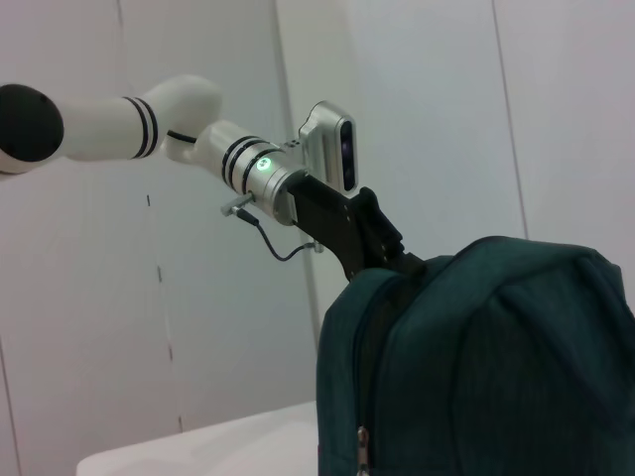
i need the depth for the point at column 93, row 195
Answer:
123 centimetres
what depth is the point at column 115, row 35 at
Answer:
122 centimetres
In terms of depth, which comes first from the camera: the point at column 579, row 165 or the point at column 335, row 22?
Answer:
the point at column 579, row 165
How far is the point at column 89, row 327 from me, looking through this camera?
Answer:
123 centimetres
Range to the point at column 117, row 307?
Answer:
124 centimetres
